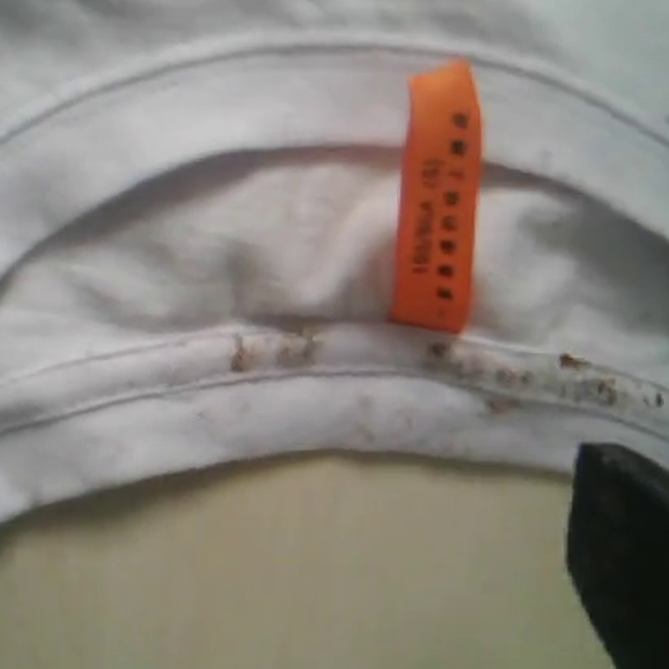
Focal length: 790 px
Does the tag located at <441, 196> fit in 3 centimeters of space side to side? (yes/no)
yes

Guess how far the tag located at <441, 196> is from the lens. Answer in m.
0.130 meters

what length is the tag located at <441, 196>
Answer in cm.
4.7 centimeters

